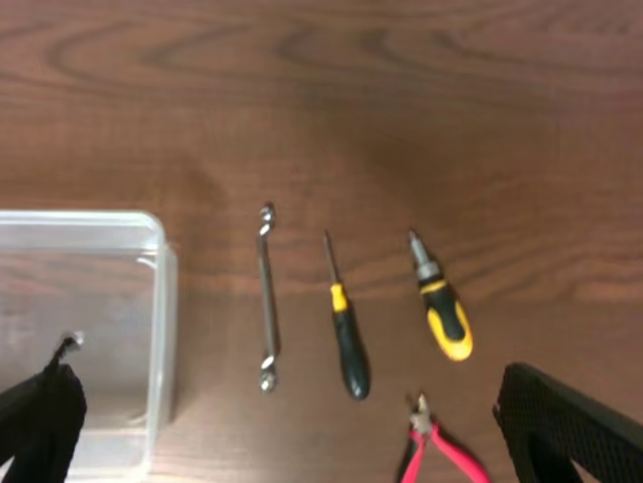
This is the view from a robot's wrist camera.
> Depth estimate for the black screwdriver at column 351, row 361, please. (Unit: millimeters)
386 mm
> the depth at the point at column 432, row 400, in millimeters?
396 mm
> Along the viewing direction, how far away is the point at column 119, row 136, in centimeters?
41.9 cm
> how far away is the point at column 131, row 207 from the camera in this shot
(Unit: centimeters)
40.8 cm
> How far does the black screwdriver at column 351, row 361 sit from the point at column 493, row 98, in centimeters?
30.5 cm
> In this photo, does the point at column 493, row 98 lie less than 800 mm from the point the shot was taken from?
yes
